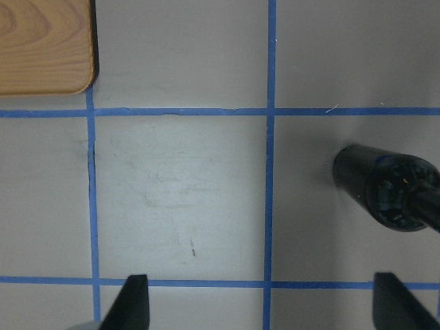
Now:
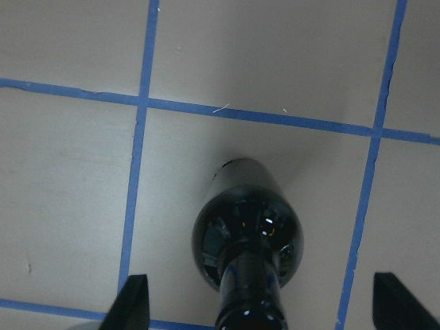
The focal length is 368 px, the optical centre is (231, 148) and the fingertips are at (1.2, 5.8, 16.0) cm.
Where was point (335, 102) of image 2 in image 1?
[420, 92]
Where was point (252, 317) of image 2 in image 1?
out of view
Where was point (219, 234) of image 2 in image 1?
[387, 190]
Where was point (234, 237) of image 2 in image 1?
[398, 188]
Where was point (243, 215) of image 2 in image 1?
[402, 174]
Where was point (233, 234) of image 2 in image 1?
[396, 187]
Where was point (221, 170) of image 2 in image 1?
[340, 155]
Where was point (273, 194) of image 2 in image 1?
[413, 157]
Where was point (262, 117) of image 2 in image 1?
[364, 111]
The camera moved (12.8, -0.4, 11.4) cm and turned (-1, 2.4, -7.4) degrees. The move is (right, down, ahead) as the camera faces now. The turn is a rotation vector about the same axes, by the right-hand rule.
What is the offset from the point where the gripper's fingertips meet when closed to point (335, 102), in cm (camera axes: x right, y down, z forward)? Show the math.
Match in image 1: (420, 92)
Lens distortion: small
With the camera's turn undone = (420, 92) rotated by (1, -2.4, 7.4) degrees = (407, 110)
Disparity in x = 407 - 335 = 72 px
Pixels from centre = 407 - 231 = 176 px
Depth = (focal length × move right - pixels from centre × move ahead) / disparity = (368 × 12.8 - 176 × 11.4) / 72 = (4710.4 - 2006.4) / 72 = 2704 / 72 = 37.6 cm
Right of the camera = (x - centre x) × depth / focal length = (335 - 231) × 37.6 / 368 = 10.6 cm
Down from the camera = (y - centre y) × depth / focal length = (102 - 148) × 37.6 / 368 = -4.7 cm
Offset = (right, down, depth) - fingertips = (10.6, -4.7, 37.6) - (1.2, 5.8, 16.0) = (9.4, -10.5, 21.6) cm
Between the fingers? no
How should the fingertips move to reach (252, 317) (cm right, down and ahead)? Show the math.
Match in image 1: out of view, so can't triangulate
Depth by eye ≈ 14.4 cm
Right of the camera = (x - centre x) × depth / focal length = (252 - 231) × 14.4 / 368 = 0.8 cm
Down from the camera = (y - centre y) × depth / focal length = (317 - 148) × 14.4 / 368 = 6.6 cm
Offset = (right, down, depth) - fingertips = (0.8, 6.6, 14.4) - (1.2, 5.8, 16.0) = (-0.4, 0.8, -1.6) cm
Between the fingers? yes
